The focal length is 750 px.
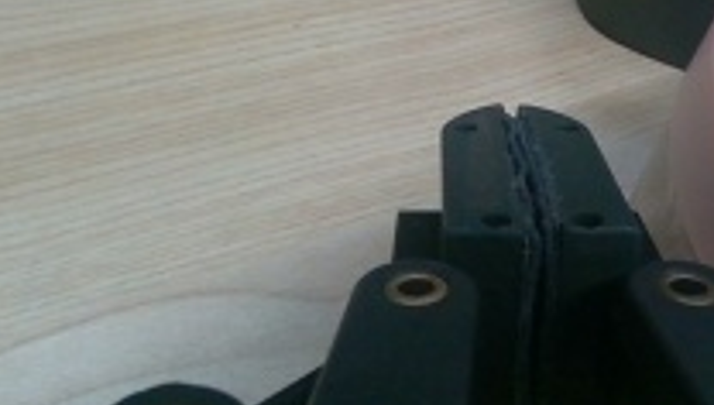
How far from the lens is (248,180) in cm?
16.2

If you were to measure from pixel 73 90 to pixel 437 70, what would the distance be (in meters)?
0.084

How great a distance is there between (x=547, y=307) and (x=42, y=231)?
11.1 centimetres

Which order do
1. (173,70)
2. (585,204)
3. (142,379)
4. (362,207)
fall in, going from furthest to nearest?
1. (173,70)
2. (362,207)
3. (142,379)
4. (585,204)

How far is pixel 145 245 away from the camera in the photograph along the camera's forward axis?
0.153m

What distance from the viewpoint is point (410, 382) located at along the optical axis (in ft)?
0.205

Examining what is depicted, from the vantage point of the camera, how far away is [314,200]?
0.522 feet

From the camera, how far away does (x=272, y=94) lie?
0.176 m

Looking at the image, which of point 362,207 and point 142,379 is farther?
point 362,207

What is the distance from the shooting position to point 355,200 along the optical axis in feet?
0.522

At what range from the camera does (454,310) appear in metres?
0.071

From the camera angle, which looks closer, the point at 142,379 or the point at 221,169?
the point at 142,379

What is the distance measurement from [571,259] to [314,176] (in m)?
0.091

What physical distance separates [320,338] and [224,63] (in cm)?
7.5

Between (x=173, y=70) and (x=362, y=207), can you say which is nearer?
(x=362, y=207)

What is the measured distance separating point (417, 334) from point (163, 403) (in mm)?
22

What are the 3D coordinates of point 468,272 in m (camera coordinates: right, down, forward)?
(0.012, 0.008, 0.081)

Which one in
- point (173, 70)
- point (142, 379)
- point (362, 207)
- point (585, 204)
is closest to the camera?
point (585, 204)

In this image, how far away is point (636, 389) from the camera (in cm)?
7.2

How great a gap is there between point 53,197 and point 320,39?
0.232ft

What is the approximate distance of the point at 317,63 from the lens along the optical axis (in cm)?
18.1

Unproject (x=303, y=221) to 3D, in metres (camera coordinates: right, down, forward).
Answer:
(-0.010, 0.004, 0.156)

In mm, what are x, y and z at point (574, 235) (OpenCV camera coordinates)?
(23, 3, 77)
